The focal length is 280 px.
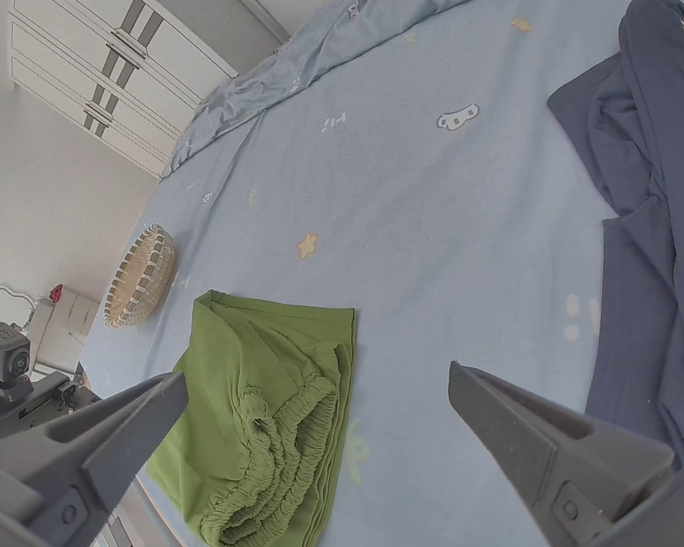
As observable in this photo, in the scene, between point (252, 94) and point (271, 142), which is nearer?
point (271, 142)

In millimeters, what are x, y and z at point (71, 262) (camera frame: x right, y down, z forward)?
(-2813, -28, 2172)

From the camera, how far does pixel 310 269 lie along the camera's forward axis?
1.099 ft

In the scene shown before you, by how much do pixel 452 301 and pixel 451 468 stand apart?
0.12 meters

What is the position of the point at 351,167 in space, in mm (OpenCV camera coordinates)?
(14, -143, 367)

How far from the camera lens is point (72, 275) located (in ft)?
7.29

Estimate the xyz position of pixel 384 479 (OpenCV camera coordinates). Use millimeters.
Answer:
(36, 161, 197)

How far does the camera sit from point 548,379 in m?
0.17

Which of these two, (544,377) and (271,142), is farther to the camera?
(271,142)

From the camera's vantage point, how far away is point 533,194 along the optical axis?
214 millimetres

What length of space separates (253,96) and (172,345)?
2.305 feet

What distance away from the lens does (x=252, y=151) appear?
604 mm

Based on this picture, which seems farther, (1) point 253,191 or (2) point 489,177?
(1) point 253,191

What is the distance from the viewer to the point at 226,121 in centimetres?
80.3

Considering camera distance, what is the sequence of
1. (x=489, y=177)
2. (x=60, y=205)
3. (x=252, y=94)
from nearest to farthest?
(x=489, y=177)
(x=252, y=94)
(x=60, y=205)

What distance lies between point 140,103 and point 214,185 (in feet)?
4.73

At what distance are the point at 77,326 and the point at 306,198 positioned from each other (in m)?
3.45

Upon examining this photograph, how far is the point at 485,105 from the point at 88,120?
265.1 cm

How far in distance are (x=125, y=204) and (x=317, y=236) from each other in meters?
2.93

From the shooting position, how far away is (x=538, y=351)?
176 mm

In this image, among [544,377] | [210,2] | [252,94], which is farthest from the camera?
[210,2]

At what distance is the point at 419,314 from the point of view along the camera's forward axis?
0.785 ft

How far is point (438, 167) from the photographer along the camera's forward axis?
0.933 ft
